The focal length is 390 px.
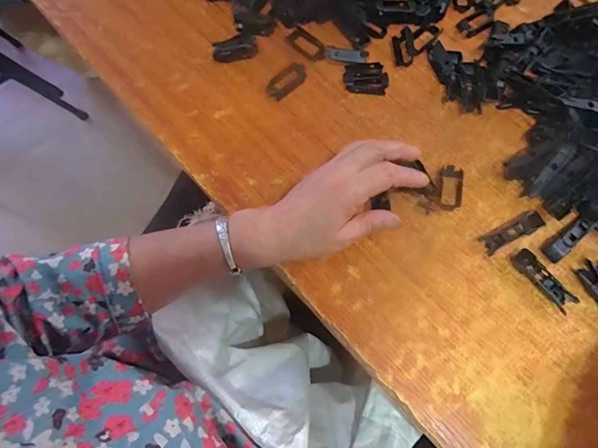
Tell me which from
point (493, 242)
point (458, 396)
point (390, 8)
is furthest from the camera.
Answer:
point (390, 8)

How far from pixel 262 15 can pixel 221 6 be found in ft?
0.207

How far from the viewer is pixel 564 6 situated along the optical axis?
0.446 meters

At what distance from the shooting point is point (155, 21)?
1.657 feet

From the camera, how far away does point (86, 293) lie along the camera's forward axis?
1.056ft

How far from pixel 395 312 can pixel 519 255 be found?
0.135 metres

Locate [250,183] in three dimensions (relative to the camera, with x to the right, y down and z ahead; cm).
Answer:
(-4.9, -4.2, 41.6)

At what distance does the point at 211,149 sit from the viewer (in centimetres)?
43.5

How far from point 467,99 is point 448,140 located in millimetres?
56

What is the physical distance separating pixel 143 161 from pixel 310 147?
108.9 centimetres

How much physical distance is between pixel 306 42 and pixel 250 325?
14.12 inches

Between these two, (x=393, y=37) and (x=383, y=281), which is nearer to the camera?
(x=383, y=281)

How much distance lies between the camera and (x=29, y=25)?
1.083m

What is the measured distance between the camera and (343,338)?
35.9 cm

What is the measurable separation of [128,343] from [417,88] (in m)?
0.427

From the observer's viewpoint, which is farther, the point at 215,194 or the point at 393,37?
the point at 393,37

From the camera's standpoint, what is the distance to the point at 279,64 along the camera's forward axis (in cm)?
47.5

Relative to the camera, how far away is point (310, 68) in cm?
46.2

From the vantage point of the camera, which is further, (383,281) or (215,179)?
(215,179)

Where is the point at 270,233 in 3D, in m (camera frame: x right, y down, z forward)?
(-0.023, 0.008, 0.333)

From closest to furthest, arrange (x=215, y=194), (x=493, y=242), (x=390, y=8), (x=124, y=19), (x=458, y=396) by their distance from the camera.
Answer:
(x=458, y=396) < (x=493, y=242) < (x=215, y=194) < (x=390, y=8) < (x=124, y=19)

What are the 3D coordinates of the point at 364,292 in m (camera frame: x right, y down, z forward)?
(0.064, 0.067, 0.373)

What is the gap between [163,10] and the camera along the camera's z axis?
509 mm
